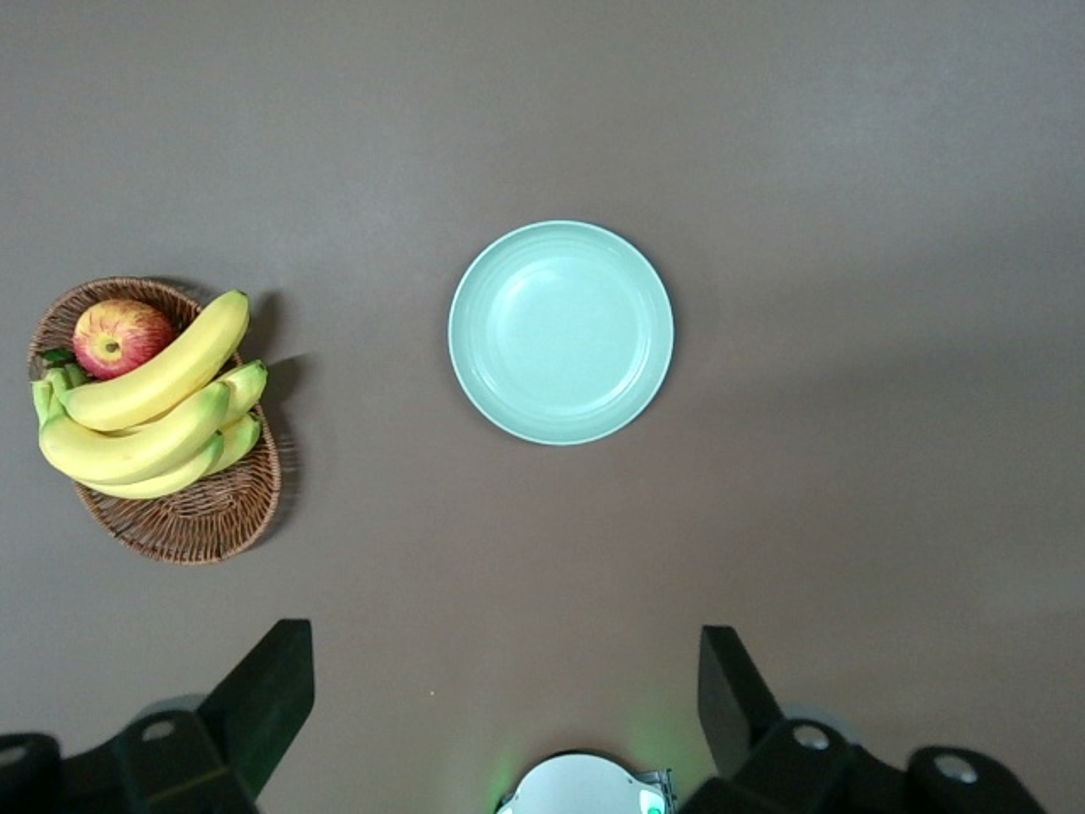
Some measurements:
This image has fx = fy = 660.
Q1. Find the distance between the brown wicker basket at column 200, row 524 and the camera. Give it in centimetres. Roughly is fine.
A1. 65 cm

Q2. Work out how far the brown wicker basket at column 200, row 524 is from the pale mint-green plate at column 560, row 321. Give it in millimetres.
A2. 412 mm

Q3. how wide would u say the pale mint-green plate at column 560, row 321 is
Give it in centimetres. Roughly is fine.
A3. 20 cm

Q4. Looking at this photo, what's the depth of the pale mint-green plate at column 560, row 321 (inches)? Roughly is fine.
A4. 24 in

